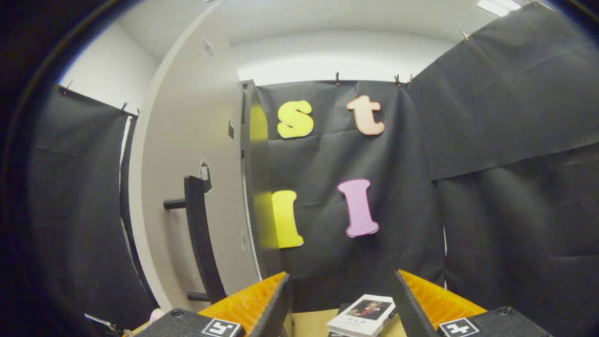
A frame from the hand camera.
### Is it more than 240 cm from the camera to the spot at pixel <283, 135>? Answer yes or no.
no

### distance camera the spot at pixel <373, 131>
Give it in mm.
996 mm

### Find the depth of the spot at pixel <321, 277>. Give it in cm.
84.3 cm

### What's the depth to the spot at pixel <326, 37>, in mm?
1257 mm

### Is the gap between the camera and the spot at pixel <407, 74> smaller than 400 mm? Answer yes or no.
no

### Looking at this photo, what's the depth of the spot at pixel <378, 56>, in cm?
112.9 cm

